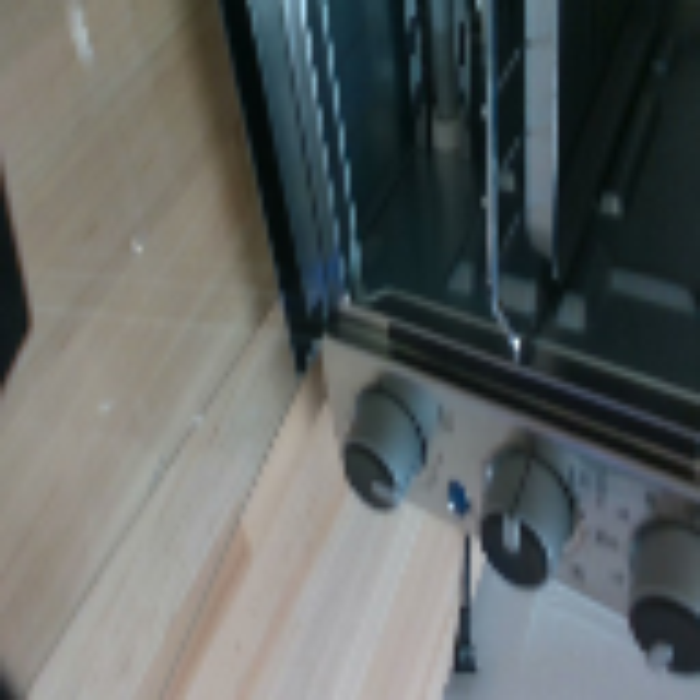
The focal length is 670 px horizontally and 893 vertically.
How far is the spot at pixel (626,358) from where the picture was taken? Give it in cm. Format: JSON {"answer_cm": 25.8}
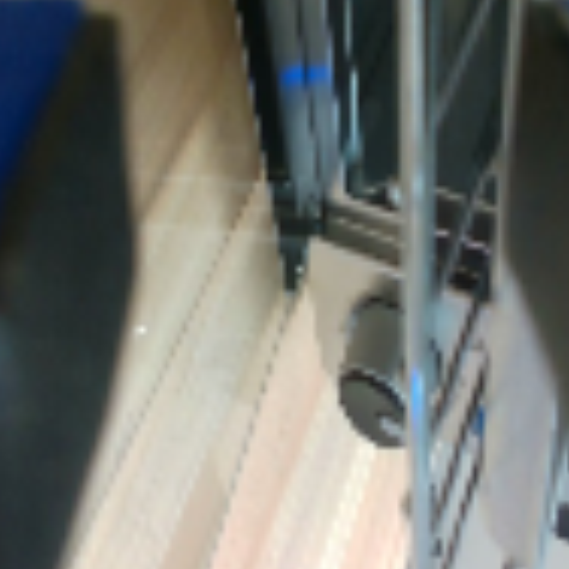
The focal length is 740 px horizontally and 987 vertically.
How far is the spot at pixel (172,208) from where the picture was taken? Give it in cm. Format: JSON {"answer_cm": 21.2}
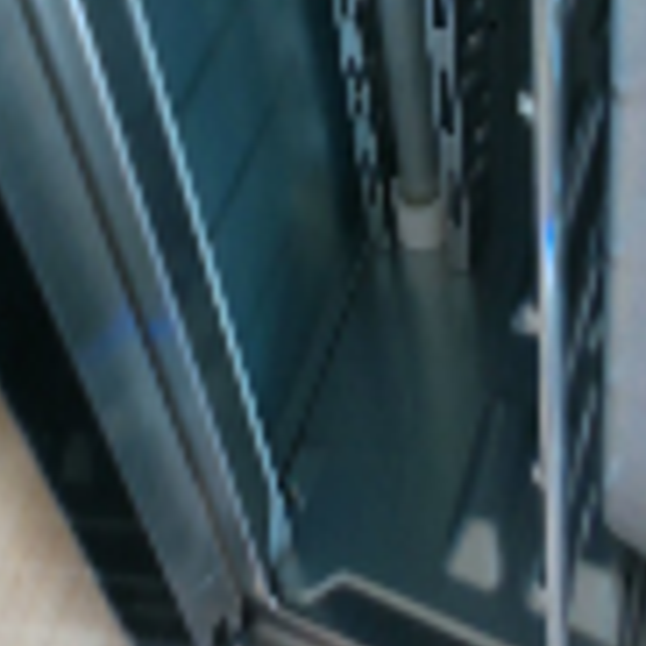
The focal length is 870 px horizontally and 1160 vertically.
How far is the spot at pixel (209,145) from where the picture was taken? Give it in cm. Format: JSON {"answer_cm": 18.2}
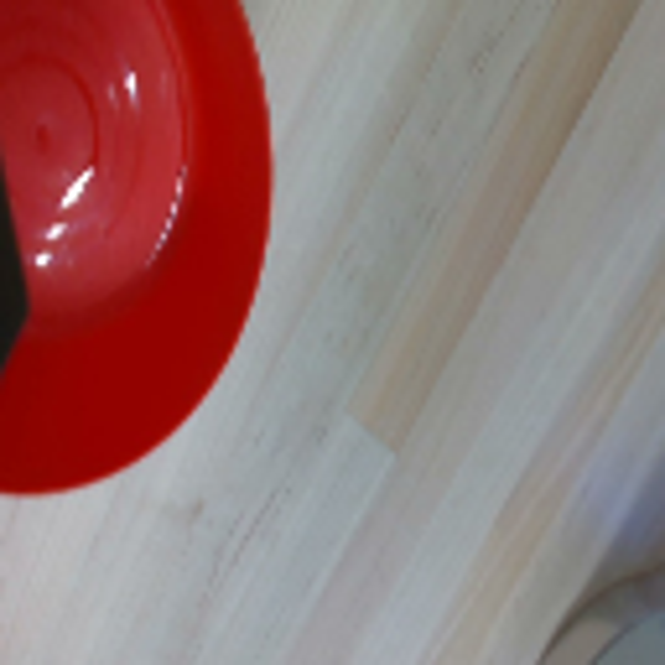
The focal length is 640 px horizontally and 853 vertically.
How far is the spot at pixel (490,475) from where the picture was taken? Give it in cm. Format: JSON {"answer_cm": 28.4}
